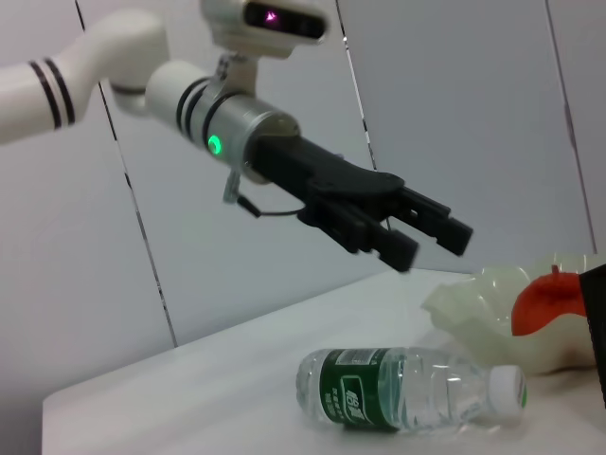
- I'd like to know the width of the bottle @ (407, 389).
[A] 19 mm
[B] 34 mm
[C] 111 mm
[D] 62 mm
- D
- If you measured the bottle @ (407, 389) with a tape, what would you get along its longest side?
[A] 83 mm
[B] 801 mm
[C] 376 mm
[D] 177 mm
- D
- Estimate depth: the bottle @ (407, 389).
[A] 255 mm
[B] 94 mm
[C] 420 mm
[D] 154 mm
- C
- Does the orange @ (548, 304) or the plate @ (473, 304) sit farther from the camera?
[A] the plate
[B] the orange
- A
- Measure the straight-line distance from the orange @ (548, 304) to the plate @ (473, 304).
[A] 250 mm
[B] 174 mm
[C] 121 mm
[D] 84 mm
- C
